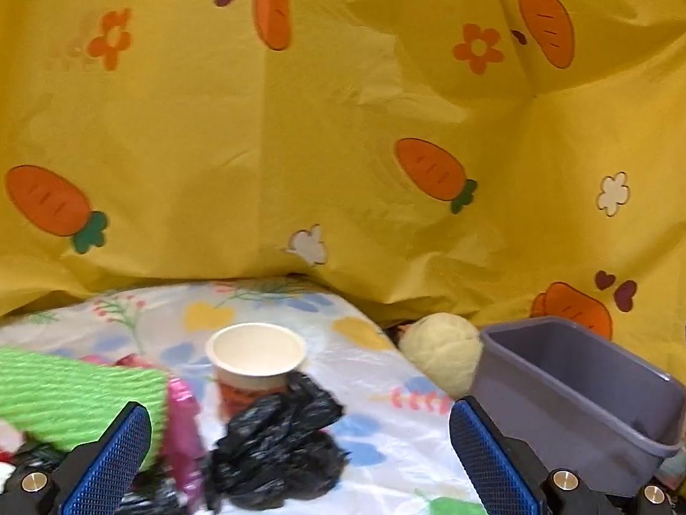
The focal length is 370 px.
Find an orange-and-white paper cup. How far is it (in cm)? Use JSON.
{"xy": [252, 357], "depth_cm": 27.4}
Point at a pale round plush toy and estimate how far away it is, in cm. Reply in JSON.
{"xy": [442, 344], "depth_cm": 46.6}
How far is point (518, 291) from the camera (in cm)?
56.3
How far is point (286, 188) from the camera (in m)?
0.406
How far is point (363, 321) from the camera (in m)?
0.460
